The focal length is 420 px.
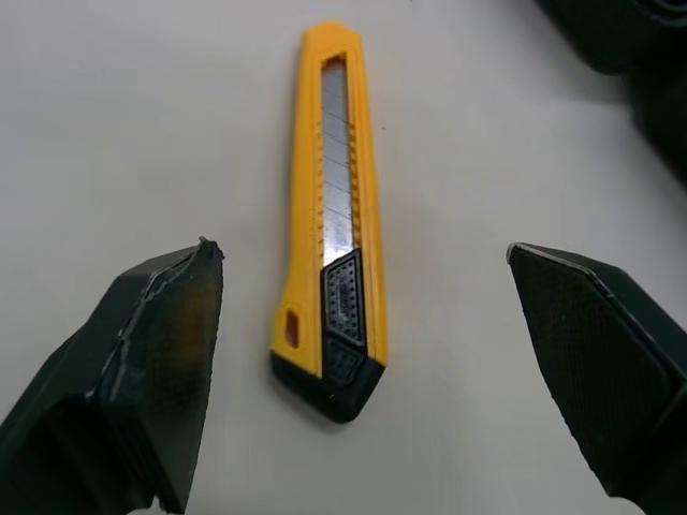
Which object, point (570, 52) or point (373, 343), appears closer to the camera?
point (373, 343)

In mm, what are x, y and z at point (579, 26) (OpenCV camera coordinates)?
(107, -105, 191)

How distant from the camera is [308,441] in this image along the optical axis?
0.408ft

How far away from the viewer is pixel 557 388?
81 mm

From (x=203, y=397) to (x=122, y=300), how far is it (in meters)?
0.028

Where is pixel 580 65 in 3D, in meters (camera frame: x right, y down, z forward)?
(0.107, -0.086, 0.190)

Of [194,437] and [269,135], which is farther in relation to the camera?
[269,135]

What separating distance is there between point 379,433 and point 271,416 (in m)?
0.033

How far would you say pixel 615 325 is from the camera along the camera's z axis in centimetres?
6.4

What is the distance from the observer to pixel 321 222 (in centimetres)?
14.5

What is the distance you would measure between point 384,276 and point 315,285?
25 millimetres

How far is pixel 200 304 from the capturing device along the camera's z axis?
83mm

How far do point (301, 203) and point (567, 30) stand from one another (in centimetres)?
15.8

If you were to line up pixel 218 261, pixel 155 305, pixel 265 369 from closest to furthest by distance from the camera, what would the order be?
pixel 155 305 → pixel 218 261 → pixel 265 369

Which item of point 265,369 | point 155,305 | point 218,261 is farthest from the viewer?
point 265,369

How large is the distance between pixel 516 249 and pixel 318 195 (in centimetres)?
7.4

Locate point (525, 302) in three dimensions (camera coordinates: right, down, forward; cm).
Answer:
(4.0, 1.0, 9.4)

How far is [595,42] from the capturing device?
0.189 m

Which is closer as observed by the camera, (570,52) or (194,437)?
(194,437)

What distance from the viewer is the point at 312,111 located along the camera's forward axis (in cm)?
16.4

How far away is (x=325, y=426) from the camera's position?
0.126 metres

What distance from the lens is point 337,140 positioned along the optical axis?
6.30 inches
